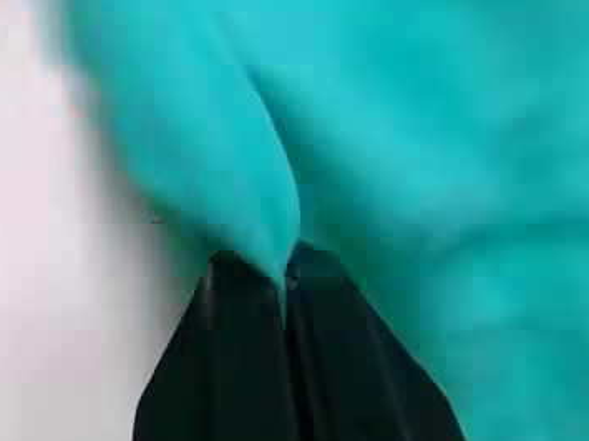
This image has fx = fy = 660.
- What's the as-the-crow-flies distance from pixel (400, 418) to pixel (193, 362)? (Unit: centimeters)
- approx. 2 centimetres
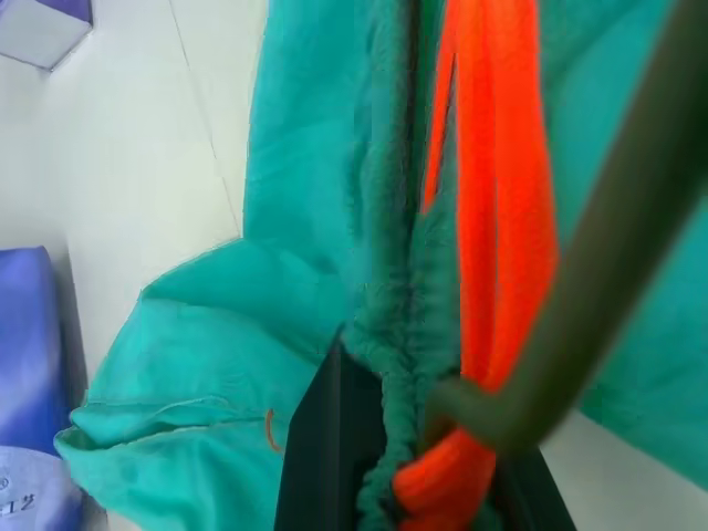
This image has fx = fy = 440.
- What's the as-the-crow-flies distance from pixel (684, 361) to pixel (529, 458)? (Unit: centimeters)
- approx. 7 centimetres
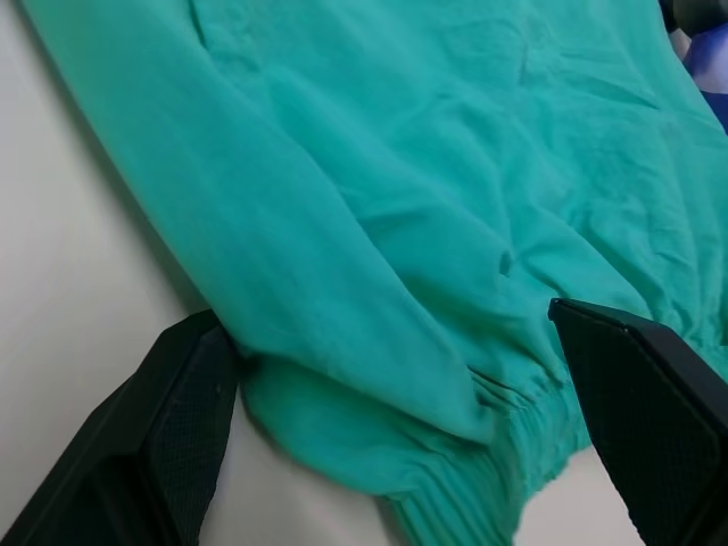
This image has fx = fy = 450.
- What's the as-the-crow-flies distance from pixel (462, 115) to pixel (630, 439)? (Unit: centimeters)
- approx. 10 centimetres
